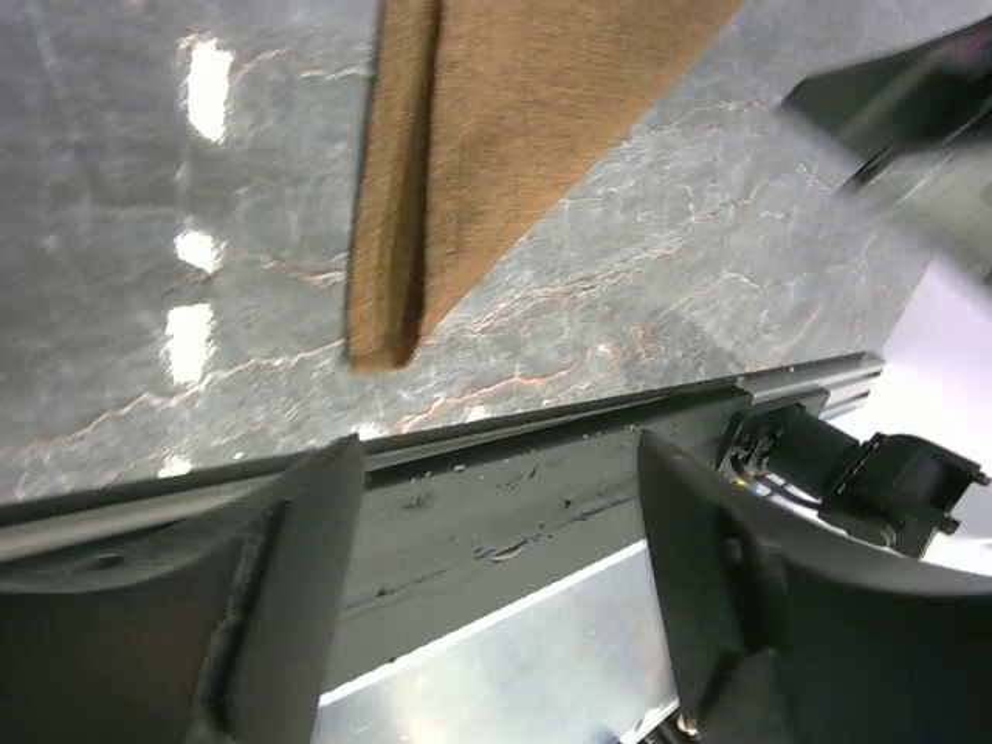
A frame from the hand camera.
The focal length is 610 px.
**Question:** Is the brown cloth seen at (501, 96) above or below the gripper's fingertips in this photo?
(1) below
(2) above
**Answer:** 2

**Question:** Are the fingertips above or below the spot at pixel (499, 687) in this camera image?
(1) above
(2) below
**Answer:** 1

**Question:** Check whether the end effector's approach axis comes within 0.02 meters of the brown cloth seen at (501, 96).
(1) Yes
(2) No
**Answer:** 2

